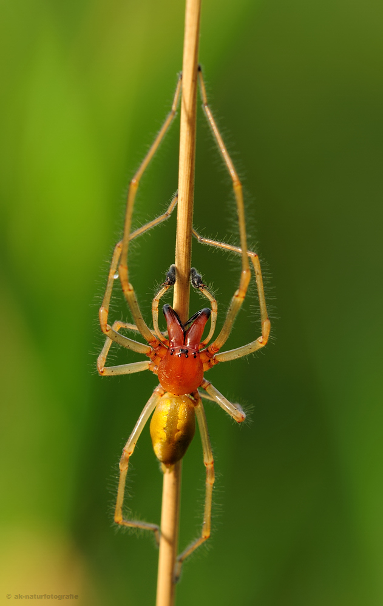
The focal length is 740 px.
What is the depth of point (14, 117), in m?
0.091
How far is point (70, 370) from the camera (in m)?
0.093
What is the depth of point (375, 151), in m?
0.103
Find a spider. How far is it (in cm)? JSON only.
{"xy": [181, 344], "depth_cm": 7.8}
